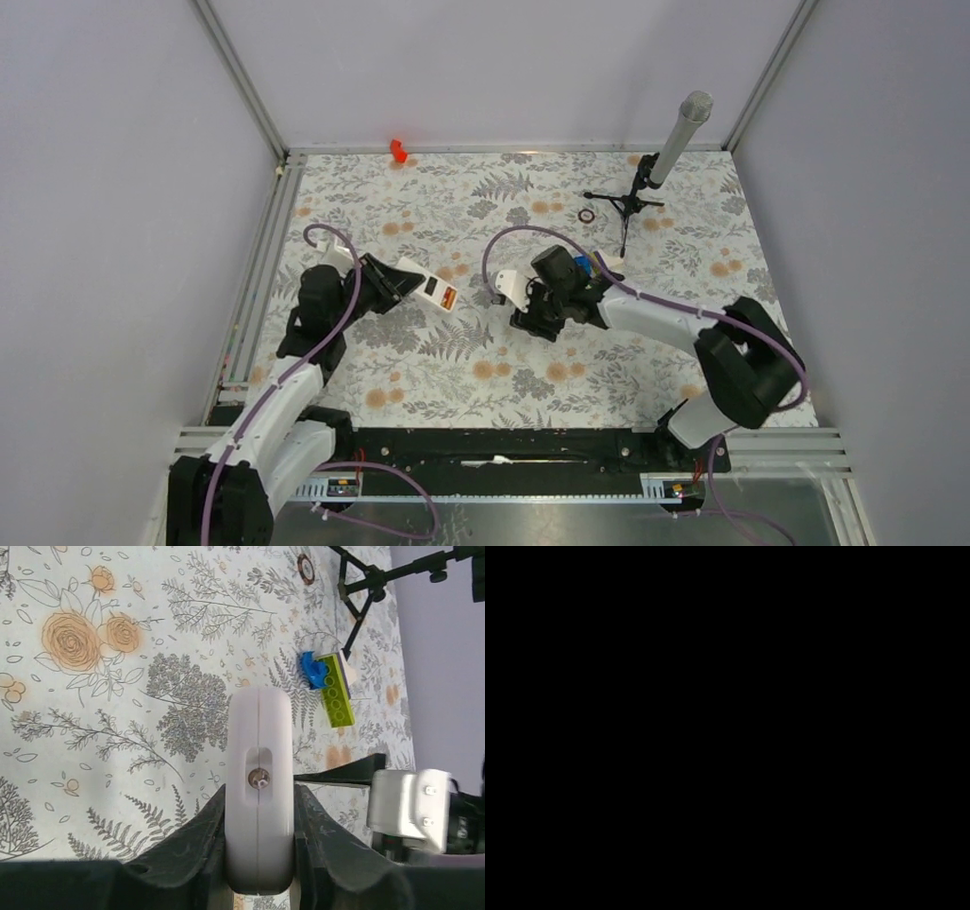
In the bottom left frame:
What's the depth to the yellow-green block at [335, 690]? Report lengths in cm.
Approximately 52.4 cm.

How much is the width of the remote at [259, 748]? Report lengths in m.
It's about 0.017 m across.

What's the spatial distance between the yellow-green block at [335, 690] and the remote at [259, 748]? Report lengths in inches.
That's roughly 17.0 in.

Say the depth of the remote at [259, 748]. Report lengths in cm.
I'd estimate 10.5 cm.

